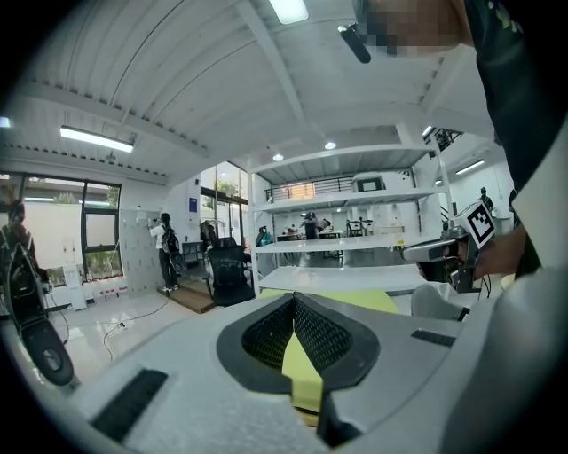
the table @ 355,300 depth (from camera) = 65 centimeters.
depth of point 212,211 = 458 centimeters.
point 305,159 distance from viewpoint = 115 centimeters.
